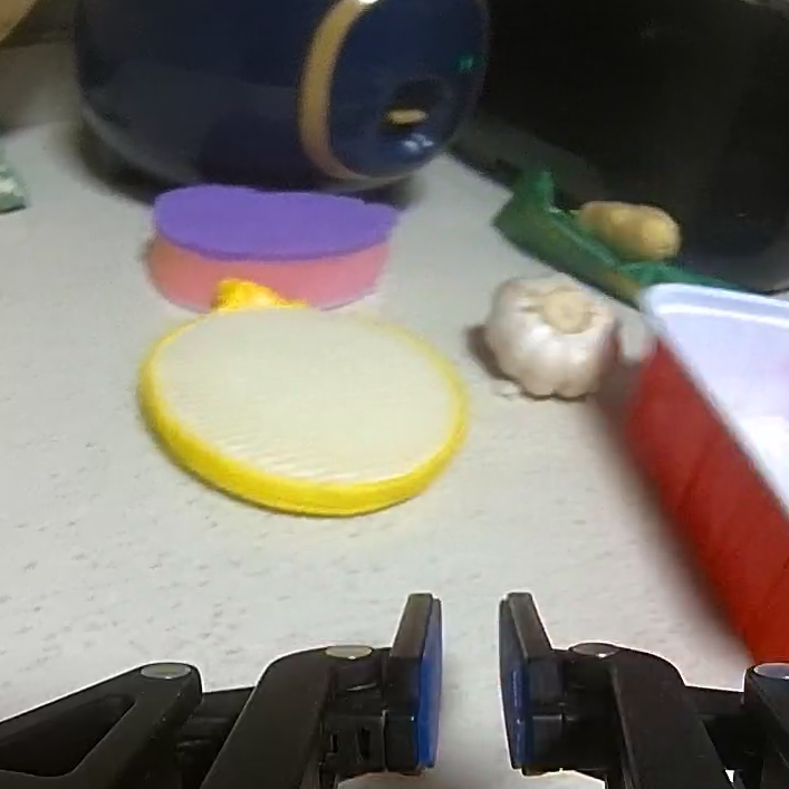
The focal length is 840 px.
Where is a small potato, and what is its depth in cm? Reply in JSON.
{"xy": [629, 224], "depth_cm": 43.5}
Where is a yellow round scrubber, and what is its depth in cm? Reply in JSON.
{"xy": [306, 417], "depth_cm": 26.5}
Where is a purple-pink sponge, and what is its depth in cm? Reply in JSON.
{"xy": [272, 244], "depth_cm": 33.0}
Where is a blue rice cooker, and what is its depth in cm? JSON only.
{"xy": [284, 44], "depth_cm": 32.7}
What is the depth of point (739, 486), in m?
0.24
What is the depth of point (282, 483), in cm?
24.2
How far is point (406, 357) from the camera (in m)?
0.31
